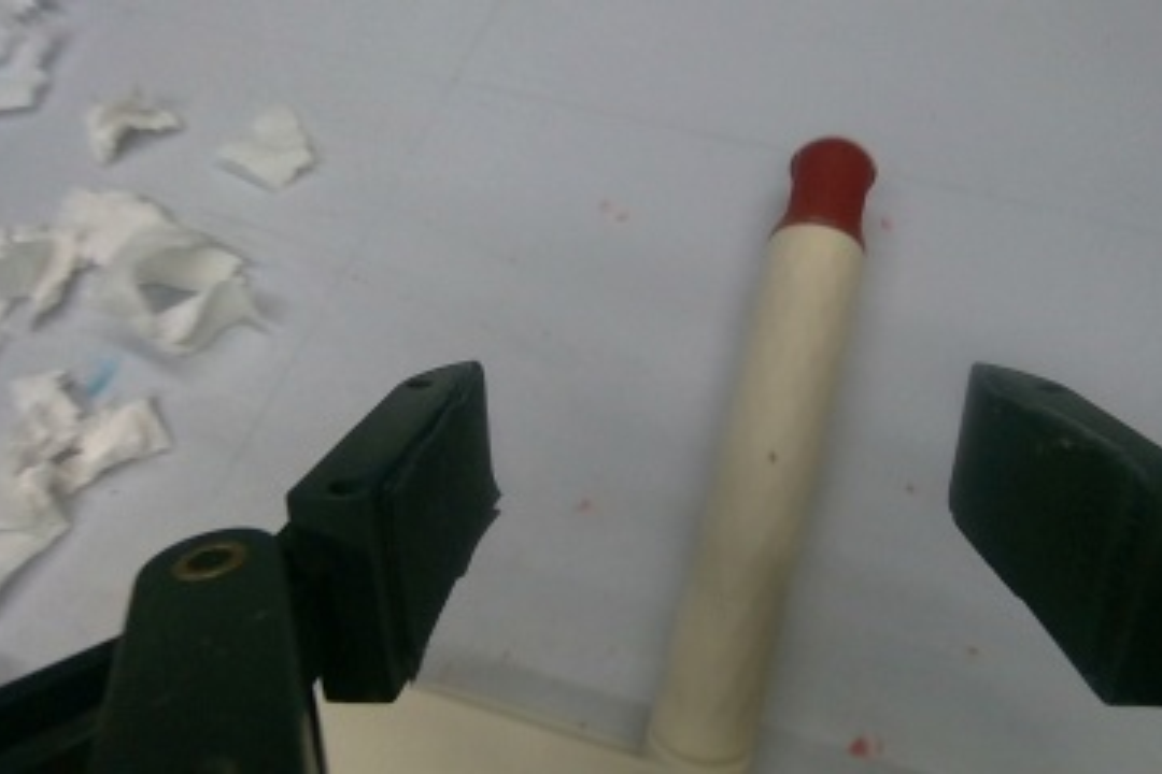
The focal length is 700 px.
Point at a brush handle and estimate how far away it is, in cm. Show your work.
Position in the image: (776, 469)
Endpoints: (722, 447), (819, 469)
Size in the image = √((819 − 722)² + (469 − 447)²) = 99 px
Physical size ≈ 2.1 cm
Depth = focal length × physical size / size in the image = 700 × 2.1 / 99 = 14.8 cm
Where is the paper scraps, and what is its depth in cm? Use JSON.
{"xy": [130, 304], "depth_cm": 18.5}
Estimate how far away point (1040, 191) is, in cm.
18.6
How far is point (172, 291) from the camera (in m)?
0.186
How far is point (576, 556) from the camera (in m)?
0.155
